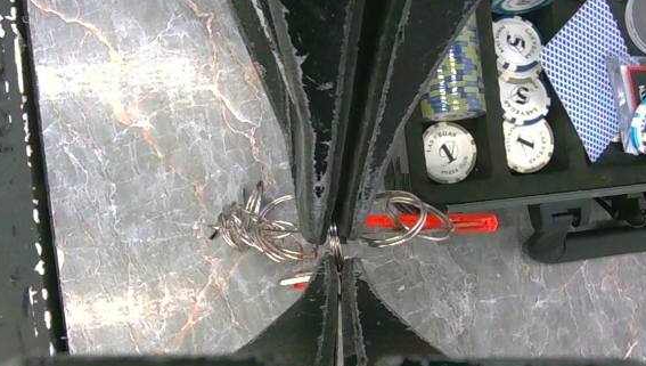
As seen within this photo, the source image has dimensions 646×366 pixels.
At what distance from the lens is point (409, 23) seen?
8.9cm

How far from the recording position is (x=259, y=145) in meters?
0.337

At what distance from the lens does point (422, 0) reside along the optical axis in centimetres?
8.7

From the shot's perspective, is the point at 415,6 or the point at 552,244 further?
the point at 552,244

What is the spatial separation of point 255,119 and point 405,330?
0.868 feet

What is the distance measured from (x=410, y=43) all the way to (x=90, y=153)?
0.936 feet

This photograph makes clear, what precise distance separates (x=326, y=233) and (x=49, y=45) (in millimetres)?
281

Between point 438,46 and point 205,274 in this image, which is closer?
point 438,46

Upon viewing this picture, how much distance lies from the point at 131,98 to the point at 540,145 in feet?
0.874

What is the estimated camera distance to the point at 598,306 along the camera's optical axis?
363 mm

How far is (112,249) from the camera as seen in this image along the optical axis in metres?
0.324

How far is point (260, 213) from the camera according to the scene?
0.328 m

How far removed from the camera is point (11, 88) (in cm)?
32.0

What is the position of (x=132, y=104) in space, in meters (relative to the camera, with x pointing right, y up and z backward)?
(-0.123, 0.051, -0.329)

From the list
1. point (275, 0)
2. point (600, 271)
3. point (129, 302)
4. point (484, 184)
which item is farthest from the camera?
point (600, 271)

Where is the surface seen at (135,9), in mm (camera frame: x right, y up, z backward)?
(-121, 112, -331)

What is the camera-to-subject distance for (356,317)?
96 mm
